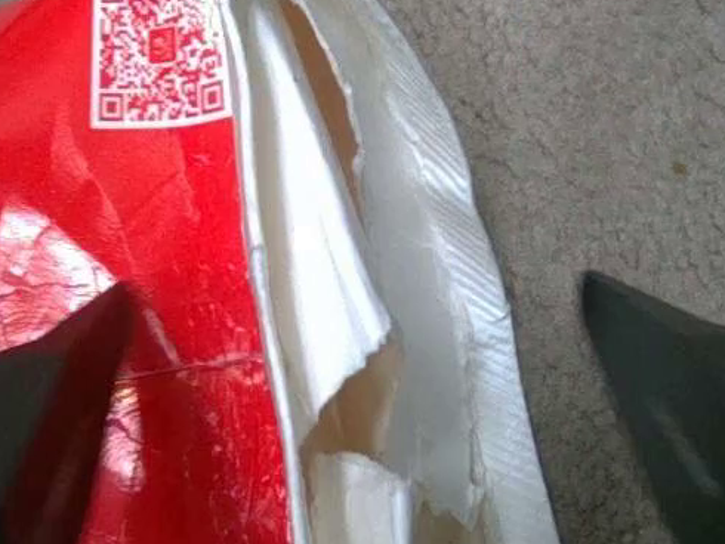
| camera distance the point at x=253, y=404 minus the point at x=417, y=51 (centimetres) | -3.4 |
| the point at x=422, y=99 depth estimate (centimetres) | 14.5 |
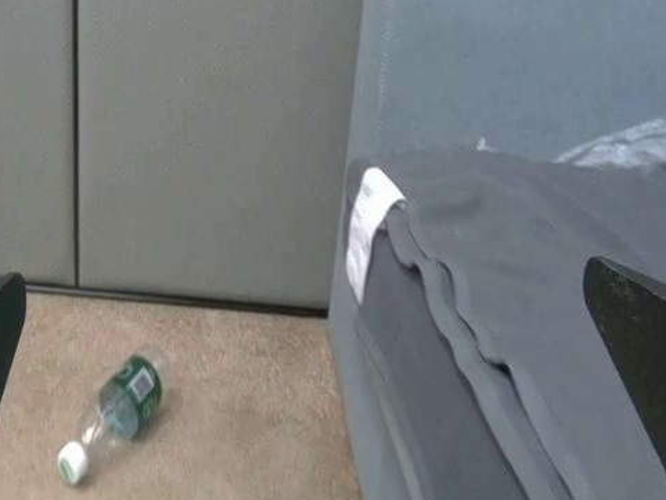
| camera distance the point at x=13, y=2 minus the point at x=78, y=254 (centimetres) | -15.7 |
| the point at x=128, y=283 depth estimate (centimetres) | 105.6 |
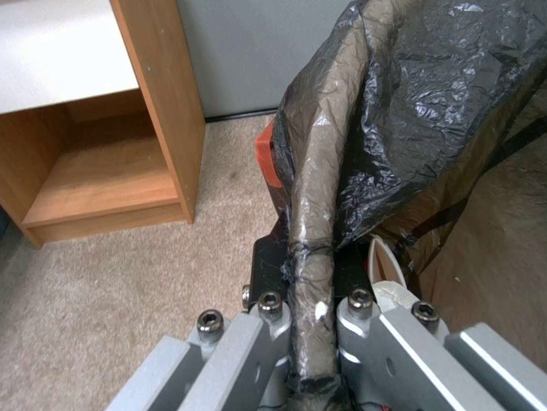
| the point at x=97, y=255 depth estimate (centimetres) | 73.3 |
